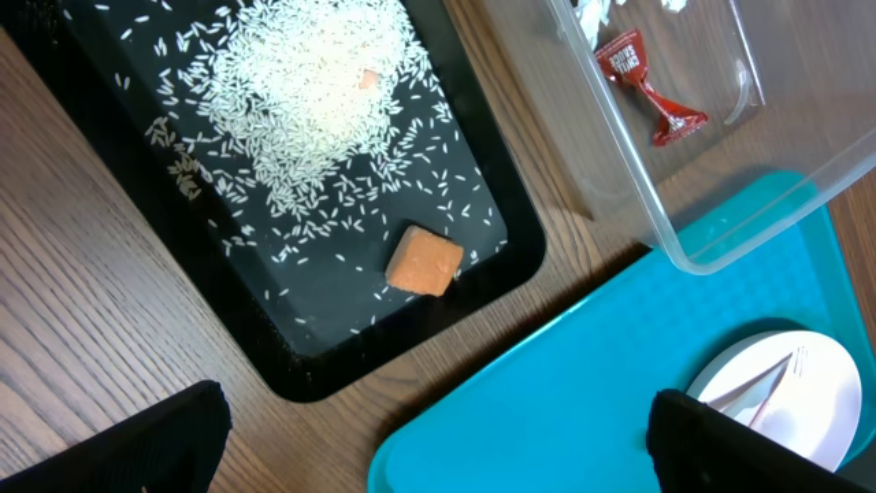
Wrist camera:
(1) Does the orange cube at (427, 258) have a width below 0.02 m? Write 1 for yes and 0 for no.
Solution: 0
(2) Would a person carrying the orange cube at (427, 258) over to the red wrapper have to move it toward the right or the left side of the photo?
Solution: right
(3) Considering the location of the red wrapper at (622, 56), what displacement along the camera's left/right, up/down and forward/back would the black tray at (318, 334) need to reach it?
Solution: 0.195 m to the right, 0.177 m up, 0.015 m back
